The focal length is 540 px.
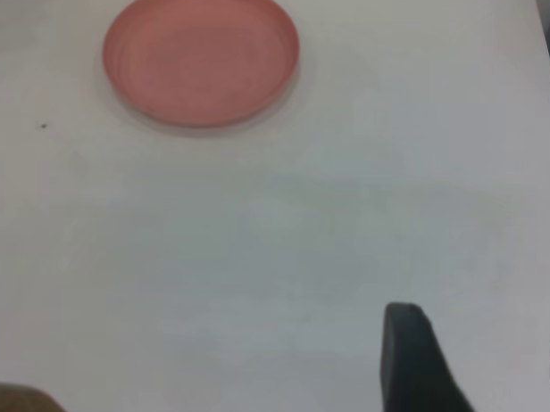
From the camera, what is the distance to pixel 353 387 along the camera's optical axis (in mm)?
415

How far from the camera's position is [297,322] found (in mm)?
441

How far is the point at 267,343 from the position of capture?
0.431m

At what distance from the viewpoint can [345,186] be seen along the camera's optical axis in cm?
50.7

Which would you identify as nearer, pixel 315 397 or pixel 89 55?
pixel 315 397

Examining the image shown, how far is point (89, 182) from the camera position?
0.506 m

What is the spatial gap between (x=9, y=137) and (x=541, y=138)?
1.701ft

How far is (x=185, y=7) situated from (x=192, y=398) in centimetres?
42.7

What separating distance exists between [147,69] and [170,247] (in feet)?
0.689

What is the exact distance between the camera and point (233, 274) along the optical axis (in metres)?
0.462

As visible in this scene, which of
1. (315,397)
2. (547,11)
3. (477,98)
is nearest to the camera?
(315,397)

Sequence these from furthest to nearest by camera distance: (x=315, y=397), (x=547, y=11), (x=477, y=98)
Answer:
(x=547, y=11)
(x=477, y=98)
(x=315, y=397)

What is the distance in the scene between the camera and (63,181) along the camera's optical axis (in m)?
0.506

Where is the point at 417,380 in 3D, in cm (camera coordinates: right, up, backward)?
(2.4, -2.9, -9.1)

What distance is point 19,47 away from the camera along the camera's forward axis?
1.939ft

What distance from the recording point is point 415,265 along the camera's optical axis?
1.536ft

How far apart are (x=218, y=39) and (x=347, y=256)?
28.8 centimetres

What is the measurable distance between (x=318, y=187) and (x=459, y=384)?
0.669 ft

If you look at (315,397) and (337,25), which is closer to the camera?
(315,397)

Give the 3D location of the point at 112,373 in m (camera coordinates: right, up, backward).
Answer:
(-0.124, -0.128, -0.418)

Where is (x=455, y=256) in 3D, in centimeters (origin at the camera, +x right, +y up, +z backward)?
(15.6, -4.4, -47.2)

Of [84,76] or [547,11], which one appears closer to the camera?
[84,76]

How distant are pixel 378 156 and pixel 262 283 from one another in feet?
0.564
